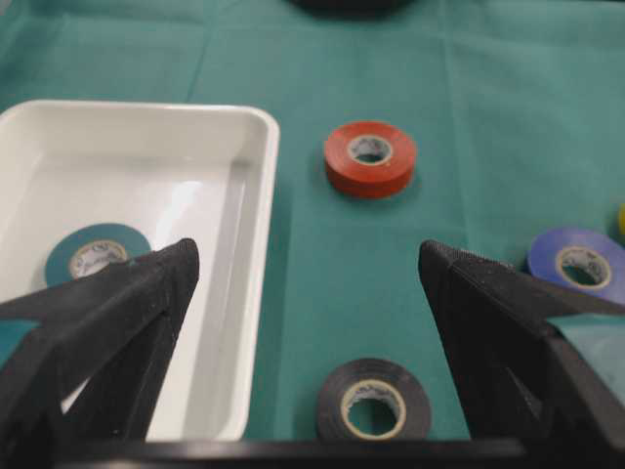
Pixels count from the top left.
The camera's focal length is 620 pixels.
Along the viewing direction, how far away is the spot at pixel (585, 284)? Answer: 0.441 meters.
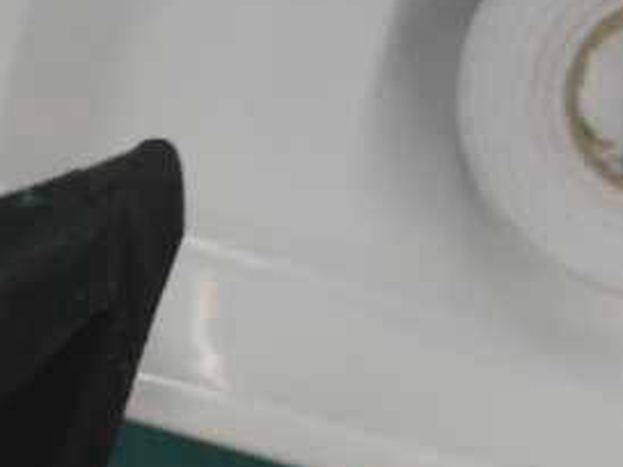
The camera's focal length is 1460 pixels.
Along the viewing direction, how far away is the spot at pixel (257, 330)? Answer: 0.296 meters.
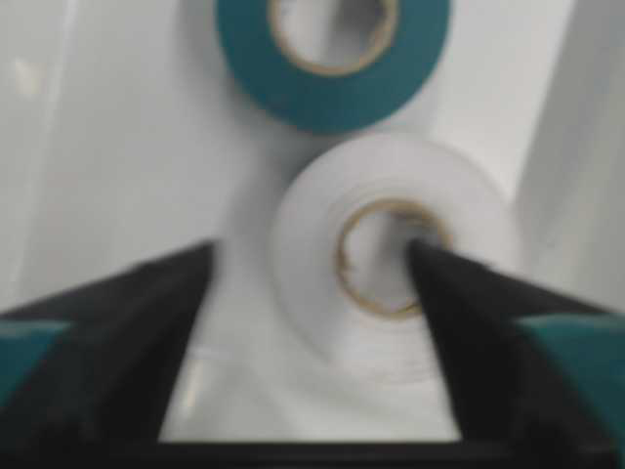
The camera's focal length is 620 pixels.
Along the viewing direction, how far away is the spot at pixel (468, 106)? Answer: 0.207 meters.
